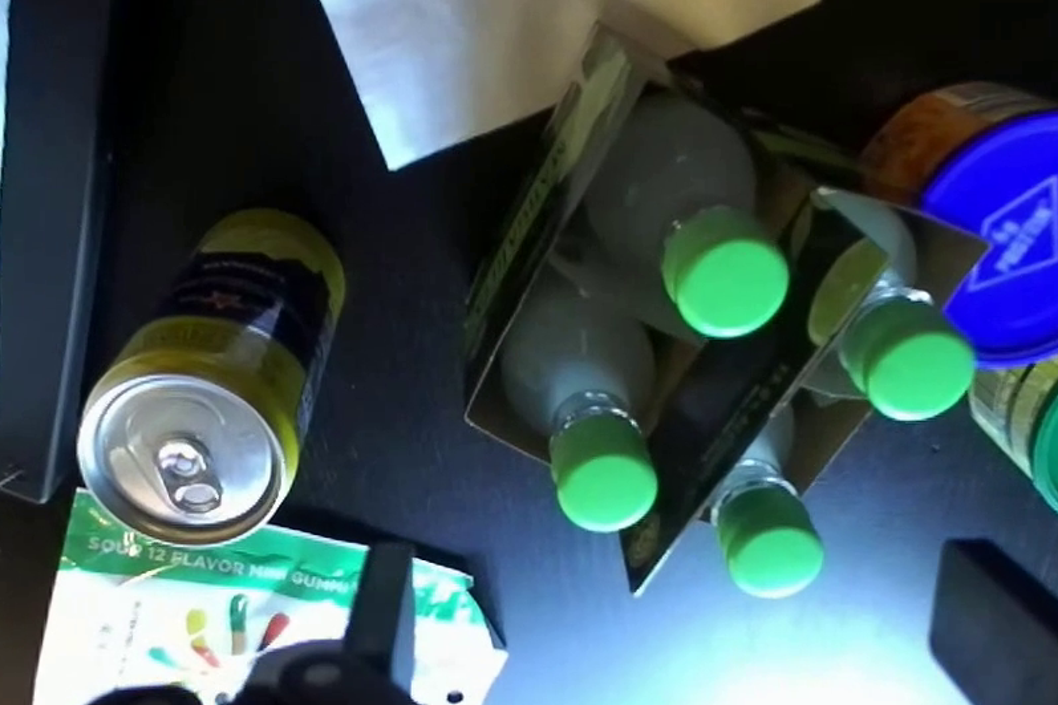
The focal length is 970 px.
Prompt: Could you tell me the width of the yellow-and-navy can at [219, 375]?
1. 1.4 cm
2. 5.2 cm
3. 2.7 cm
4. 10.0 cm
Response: 2. 5.2 cm

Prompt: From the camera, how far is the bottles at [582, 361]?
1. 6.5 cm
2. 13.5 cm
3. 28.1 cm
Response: 3. 28.1 cm

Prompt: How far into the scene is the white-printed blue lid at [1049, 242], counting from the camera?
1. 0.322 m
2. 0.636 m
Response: 1. 0.322 m

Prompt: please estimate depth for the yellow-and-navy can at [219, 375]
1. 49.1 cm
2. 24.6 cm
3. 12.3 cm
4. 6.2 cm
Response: 2. 24.6 cm

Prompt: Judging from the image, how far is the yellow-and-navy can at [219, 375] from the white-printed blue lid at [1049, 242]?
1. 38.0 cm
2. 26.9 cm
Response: 2. 26.9 cm

